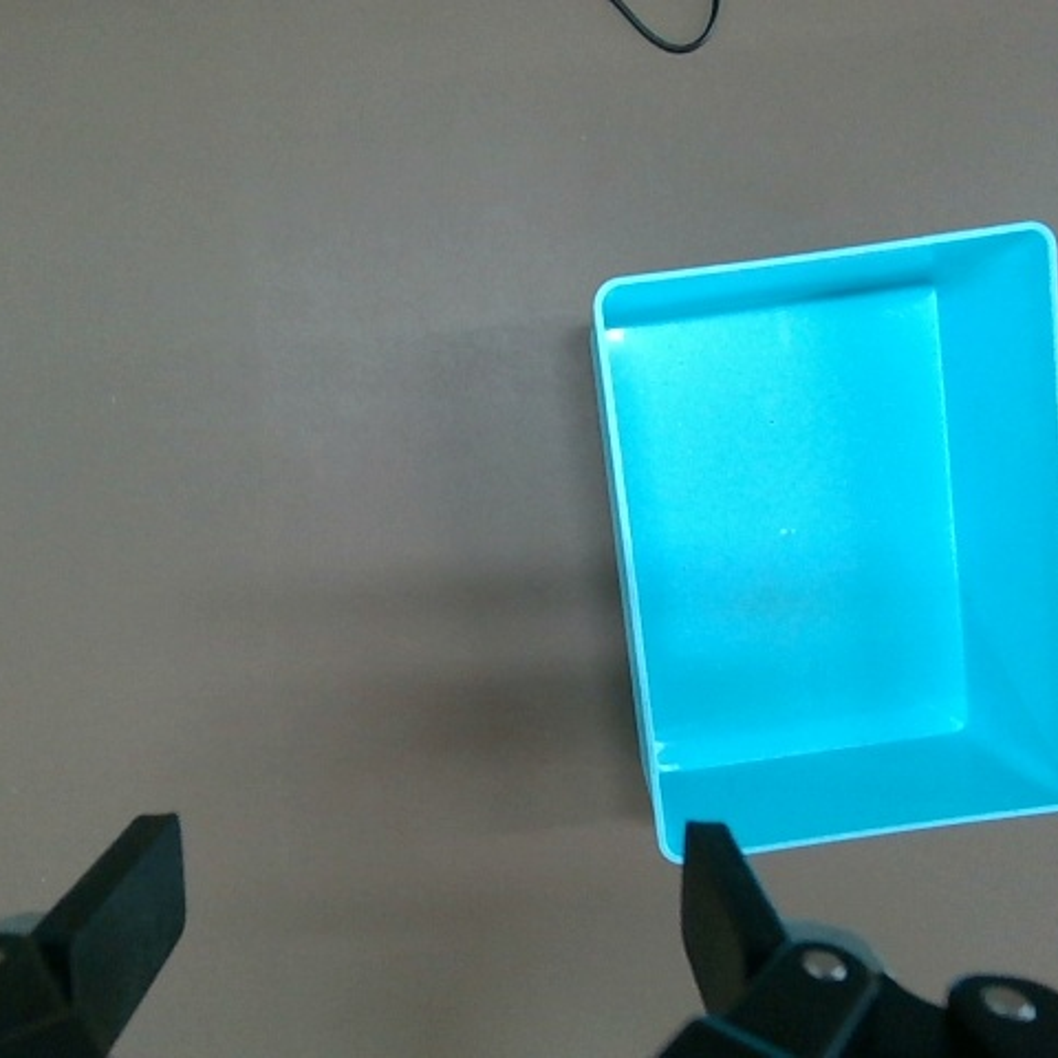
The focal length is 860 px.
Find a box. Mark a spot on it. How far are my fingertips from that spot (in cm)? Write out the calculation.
Where the fingertips would meet: at (440, 842), depth ≈ 16.4 cm
Box: at (1019, 532), depth ≈ 49.1 cm
Forward = object depth - fingertip depth = 49.1 - 16.4 = 32.7 cm
Right of the fingertips ≈ 31.4 cm
Down from the fingertips ≈ -6.0 cm
Distance = √(forward² + right² + down²) = √(32.7² + 31.4² + (-6.0)²) = 45.7 cm
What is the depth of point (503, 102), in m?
0.525
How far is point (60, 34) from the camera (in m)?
0.519
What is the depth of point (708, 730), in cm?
56.6
